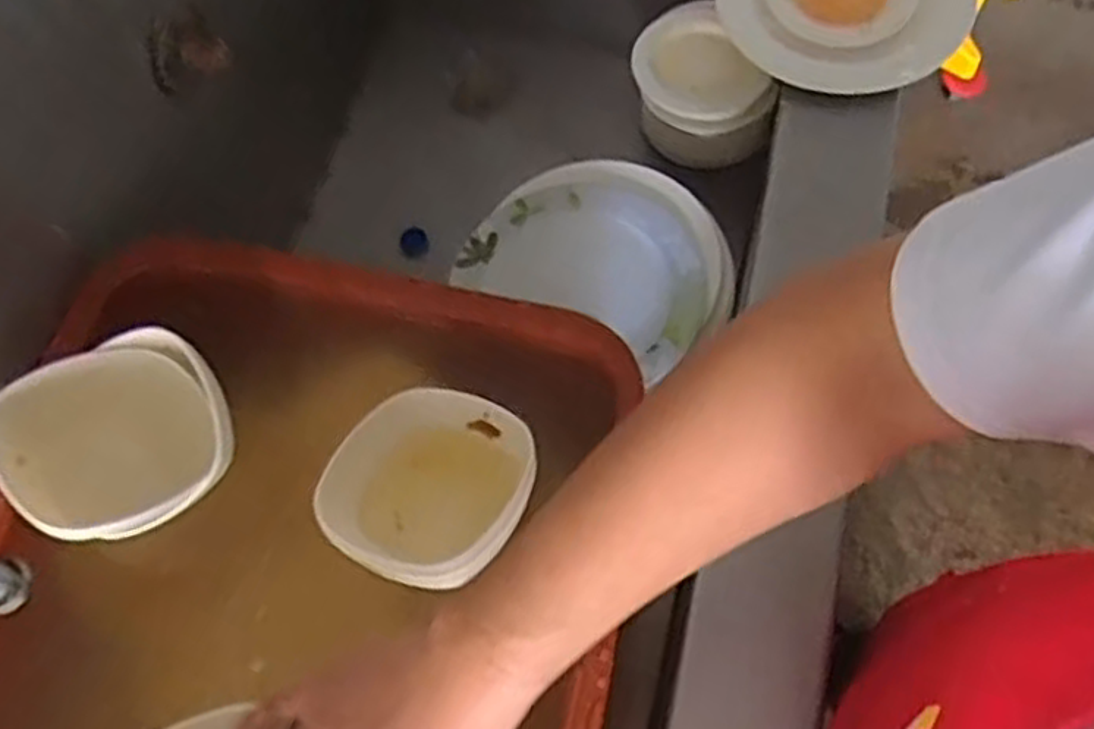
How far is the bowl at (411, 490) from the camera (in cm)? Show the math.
Edges: (483, 397), (376, 575)
Physical size ≈ 14.3 cm
Size in pixels = √((483 - 376)² + (575 - 397)²) = 208 px
Focal length ≈ 950 px
Depth = focal length × physical size / size in pixels = 950 × 14.3 / 208 = 65.3 cm
